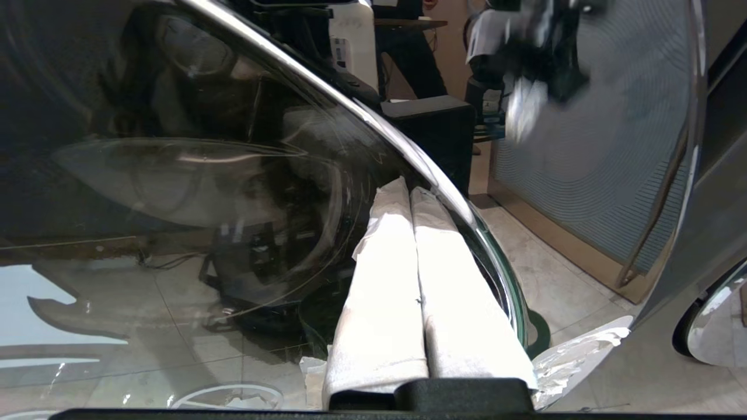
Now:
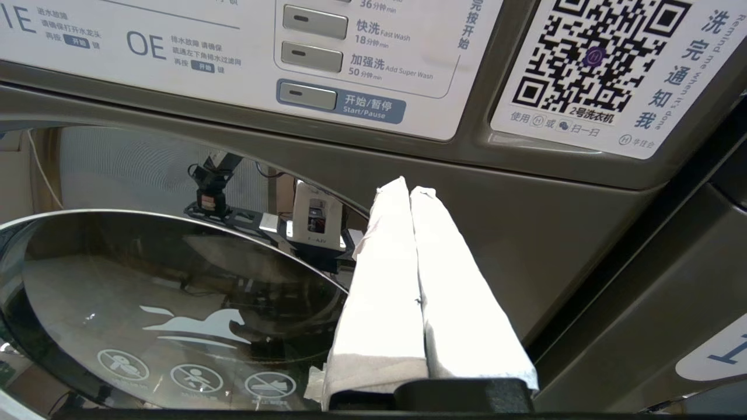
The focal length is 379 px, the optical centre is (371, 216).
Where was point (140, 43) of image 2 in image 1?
out of view
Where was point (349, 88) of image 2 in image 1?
out of view
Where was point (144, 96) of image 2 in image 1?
out of view
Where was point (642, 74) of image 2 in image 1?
out of view
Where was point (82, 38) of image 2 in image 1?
out of view
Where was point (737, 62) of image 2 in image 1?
out of view
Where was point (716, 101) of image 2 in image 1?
out of view
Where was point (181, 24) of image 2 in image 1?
out of view
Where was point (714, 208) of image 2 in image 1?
out of view
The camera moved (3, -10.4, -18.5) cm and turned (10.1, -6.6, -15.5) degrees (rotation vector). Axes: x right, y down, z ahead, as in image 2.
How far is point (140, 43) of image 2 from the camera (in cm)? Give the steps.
Match in image 1: out of view, so can't triangulate
Depth ~ 17.3 cm
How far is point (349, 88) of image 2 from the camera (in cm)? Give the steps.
Match in image 1: out of view, so can't triangulate
Depth ~ 18.6 cm
